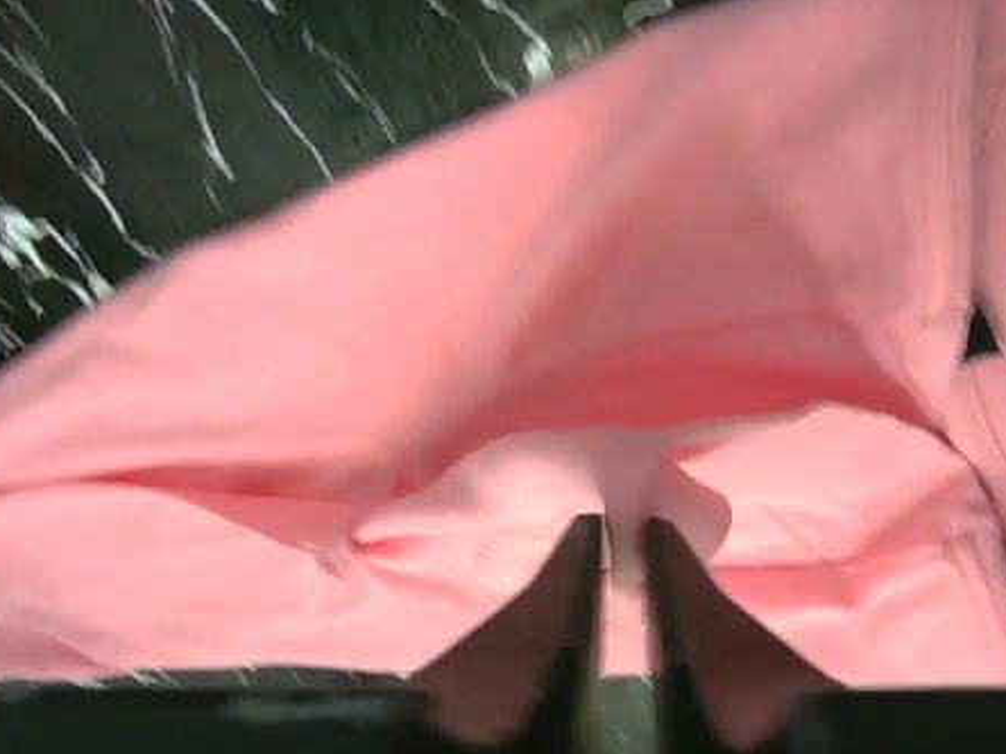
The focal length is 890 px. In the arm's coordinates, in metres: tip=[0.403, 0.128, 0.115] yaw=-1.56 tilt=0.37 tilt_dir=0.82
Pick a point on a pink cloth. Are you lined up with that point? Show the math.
Pink cloth: pixel (671, 288)
Going straight down, the gripper lands at: (727, 285)
Gap right in the picture ~ -0.015 m
Gap up in the picture ~ -0.003 m
Picture right, in the arm's axes = (cos(yaw), sin(yaw)) = (cos(-1.56), sin(-1.56)) = (0.011, -1.000)
Picture up, in the arm's axes = (-sin(yaw), cos(yaw)) = (1.000, 0.011)
Move = gap right * picture right + gap up * picture up = -0.015 * (0.011, -1.000) + (-0.003) * (1.000, 0.011) = (-0.003, 0.015) m
Target = tip + move = (0.403, 0.128) + (-0.003, 0.015) = (0.400, 0.143) m
Length of the move = sqrt((-0.003)**2 + 0.015**2) = 0.015 m
Lined up (within 0.02 m)? 0.015 < 0.02, so yes
